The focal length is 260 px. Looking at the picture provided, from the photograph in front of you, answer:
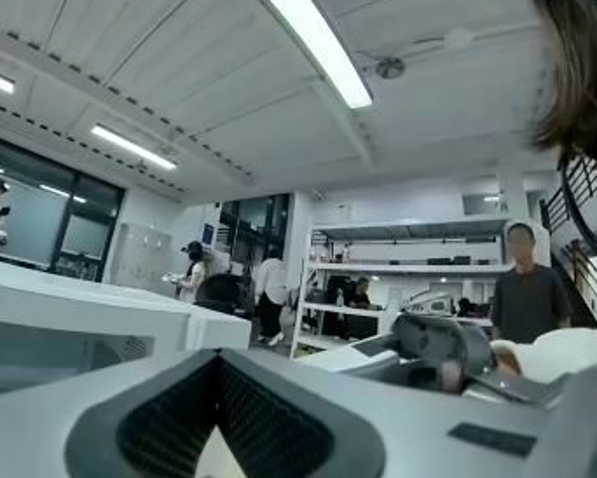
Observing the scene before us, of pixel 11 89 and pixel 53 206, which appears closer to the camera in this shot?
pixel 11 89

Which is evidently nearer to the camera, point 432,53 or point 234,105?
point 432,53

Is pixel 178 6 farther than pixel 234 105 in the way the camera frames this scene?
No

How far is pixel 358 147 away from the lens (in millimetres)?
2601

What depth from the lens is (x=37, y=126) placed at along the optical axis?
208.5cm

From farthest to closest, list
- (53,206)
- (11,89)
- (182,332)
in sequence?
(53,206) > (11,89) > (182,332)

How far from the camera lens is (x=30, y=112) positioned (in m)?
1.829

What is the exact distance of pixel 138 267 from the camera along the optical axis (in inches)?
127.51

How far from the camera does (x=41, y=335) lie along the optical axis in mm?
288

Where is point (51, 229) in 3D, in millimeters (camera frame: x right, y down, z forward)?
(-3250, -95, 2521)

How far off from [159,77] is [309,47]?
1368mm

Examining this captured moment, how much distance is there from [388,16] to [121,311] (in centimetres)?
199.1

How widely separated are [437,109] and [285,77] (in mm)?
1337

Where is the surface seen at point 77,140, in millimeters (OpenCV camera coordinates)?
(-2838, -1335, 2530)

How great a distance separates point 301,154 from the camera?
308.3cm

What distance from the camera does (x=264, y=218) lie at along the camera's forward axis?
4.202 metres

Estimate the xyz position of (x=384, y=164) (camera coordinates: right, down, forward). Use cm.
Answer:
(97.4, -80.0, 293.7)

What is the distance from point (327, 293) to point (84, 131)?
3.509 m

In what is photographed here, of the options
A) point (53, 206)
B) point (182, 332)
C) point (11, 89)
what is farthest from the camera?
point (53, 206)

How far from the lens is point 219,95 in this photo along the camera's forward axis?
211.2cm

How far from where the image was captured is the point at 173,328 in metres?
0.273

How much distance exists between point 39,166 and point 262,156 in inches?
120.94

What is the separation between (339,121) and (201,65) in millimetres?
1244
